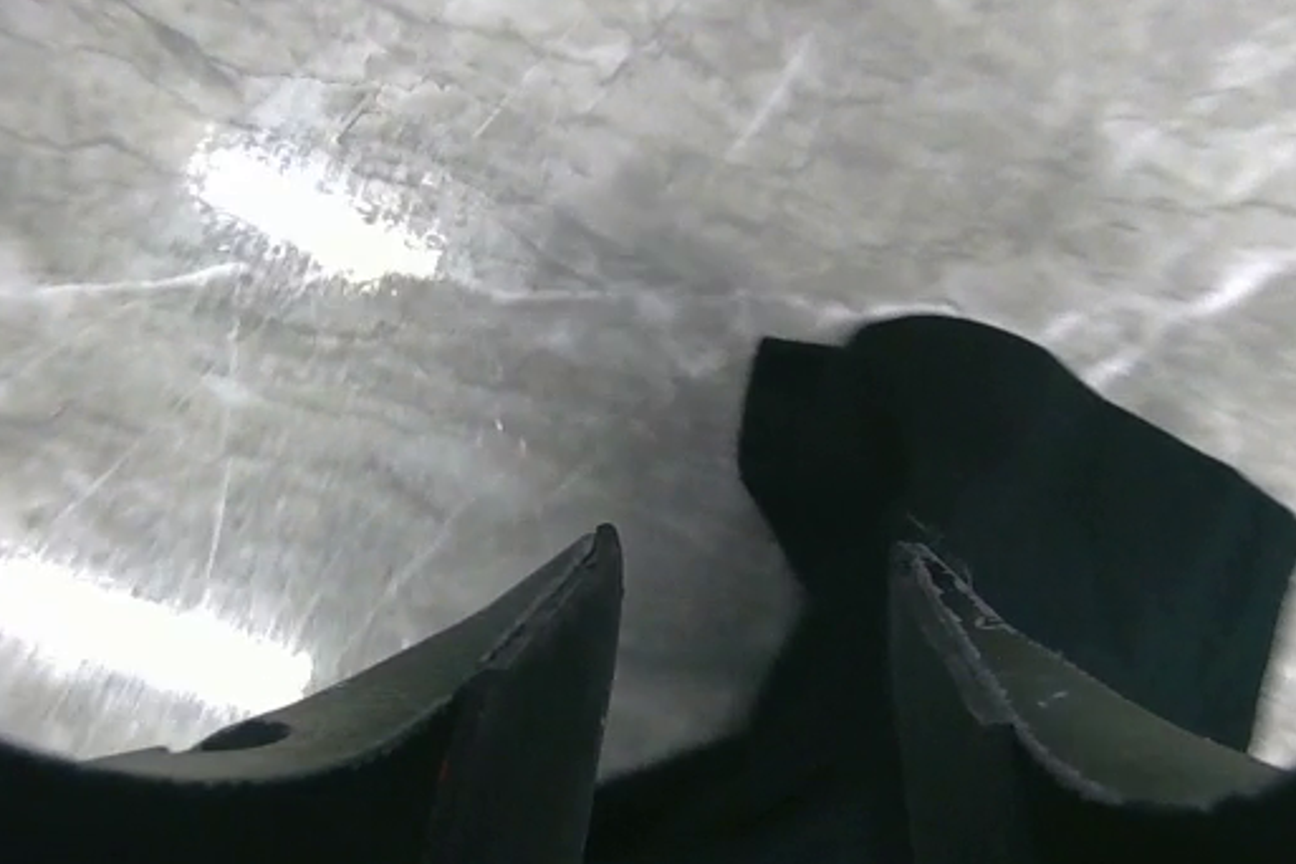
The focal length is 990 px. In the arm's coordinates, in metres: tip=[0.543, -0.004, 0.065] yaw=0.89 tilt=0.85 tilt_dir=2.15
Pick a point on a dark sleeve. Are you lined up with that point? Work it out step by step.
Dark sleeve: pixel (1049, 498)
Where the gripper would land, going straight down: (679, 509)
Gap right in the picture ≈ 0.082 m
Gap up in the picture ≈ 0.001 m
Picture right, in the arm's axes = (cos(yaw), sin(yaw)) = (cos(0.89), sin(0.89)) = (0.629, 0.777)
Picture up, in the arm's axes = (-sin(yaw), cos(yaw)) = (-0.777, 0.629)
Move = gap right · picture right + gap up · picture up = 0.082 · (0.629, 0.777) + 0.001 · (-0.777, 0.629) = (0.051, 0.064) m
Goal = tip + move = (0.543, -0.004) + (0.051, 0.064) = (0.594, 0.060) m
Length of the move = √(0.051² + 0.064²) = 0.082 m
Lined up (within 0.02 m)? 0.082 ≥ 0.02, so no
